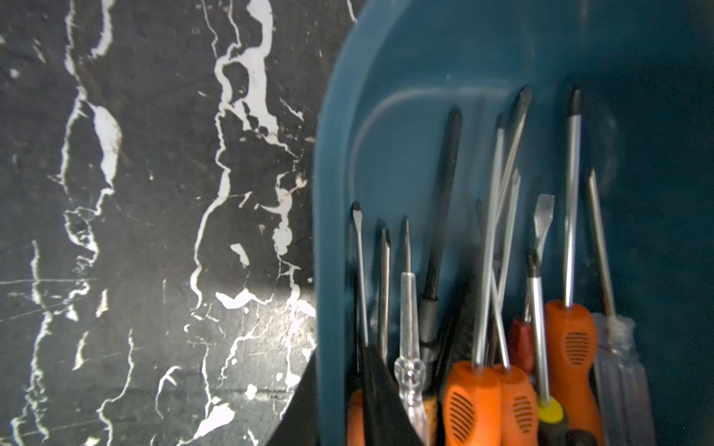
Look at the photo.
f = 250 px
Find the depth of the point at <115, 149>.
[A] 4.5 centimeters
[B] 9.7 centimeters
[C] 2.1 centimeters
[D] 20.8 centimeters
B
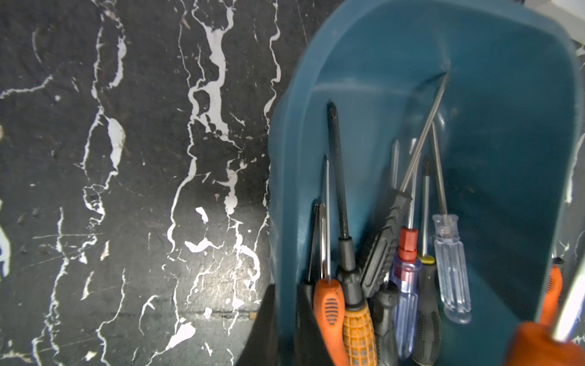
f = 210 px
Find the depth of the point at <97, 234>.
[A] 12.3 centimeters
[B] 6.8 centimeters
A
